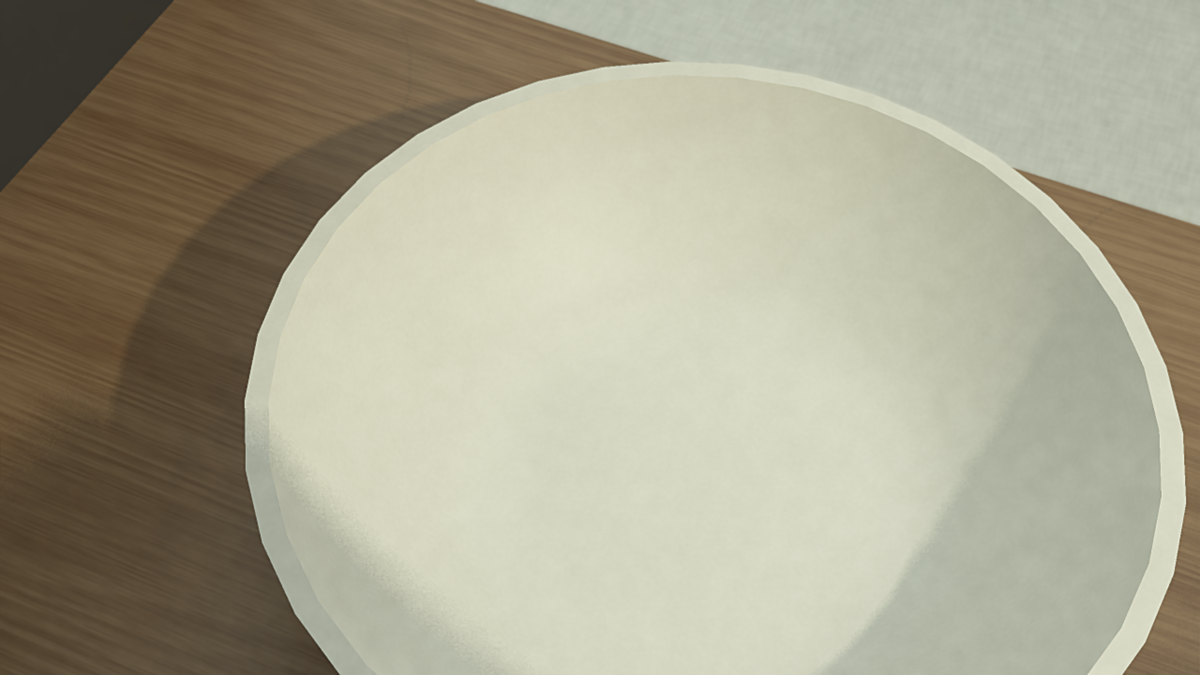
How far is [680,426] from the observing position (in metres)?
0.222

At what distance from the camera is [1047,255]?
0.694 ft

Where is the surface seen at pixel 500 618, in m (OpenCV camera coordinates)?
(-0.014, 0.038, 0.200)

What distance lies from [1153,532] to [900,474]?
0.044 m

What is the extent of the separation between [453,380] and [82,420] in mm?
57

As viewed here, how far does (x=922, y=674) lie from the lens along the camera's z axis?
0.193 m

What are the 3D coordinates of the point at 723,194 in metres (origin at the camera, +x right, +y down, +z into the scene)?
(0.020, -0.023, 0.233)

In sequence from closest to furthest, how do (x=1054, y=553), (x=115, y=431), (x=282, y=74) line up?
(x=1054, y=553)
(x=115, y=431)
(x=282, y=74)

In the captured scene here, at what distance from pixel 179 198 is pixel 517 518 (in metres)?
0.087

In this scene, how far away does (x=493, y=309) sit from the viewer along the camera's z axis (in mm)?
226

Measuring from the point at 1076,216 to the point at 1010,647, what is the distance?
0.310 feet

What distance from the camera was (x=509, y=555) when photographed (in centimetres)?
20.8

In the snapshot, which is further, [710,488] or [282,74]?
[282,74]

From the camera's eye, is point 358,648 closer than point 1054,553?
Yes

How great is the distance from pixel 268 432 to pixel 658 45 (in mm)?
1476

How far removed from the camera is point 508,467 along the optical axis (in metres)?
0.216

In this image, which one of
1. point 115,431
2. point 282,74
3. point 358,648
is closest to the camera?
point 358,648

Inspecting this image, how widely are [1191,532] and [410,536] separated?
4.51 inches

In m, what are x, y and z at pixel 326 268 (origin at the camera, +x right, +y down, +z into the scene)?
(-0.038, -0.010, 0.204)

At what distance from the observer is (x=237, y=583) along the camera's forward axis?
0.208 metres

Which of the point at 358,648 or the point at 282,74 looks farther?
the point at 282,74

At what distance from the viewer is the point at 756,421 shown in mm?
222

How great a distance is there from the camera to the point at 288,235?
0.247 meters
